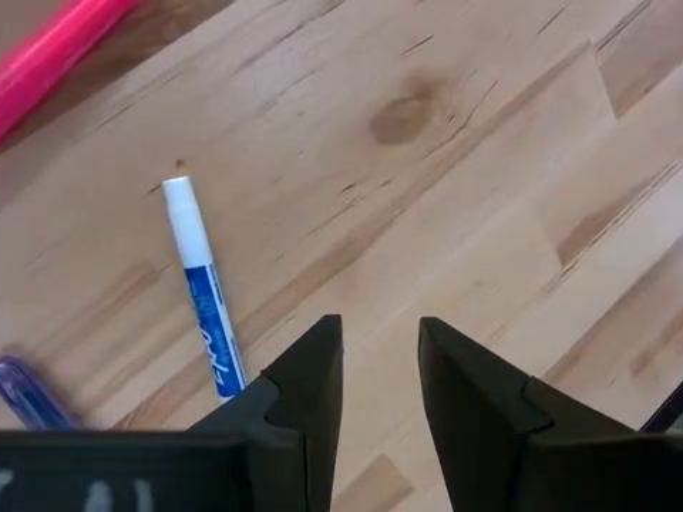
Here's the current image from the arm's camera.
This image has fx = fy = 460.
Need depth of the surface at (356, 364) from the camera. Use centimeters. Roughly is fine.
20 cm
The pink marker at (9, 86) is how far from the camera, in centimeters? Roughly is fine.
12 cm
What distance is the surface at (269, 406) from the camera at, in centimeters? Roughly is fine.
6 cm
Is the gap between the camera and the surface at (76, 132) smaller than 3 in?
No
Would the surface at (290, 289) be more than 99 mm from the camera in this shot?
Yes
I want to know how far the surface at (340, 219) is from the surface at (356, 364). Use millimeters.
63 mm
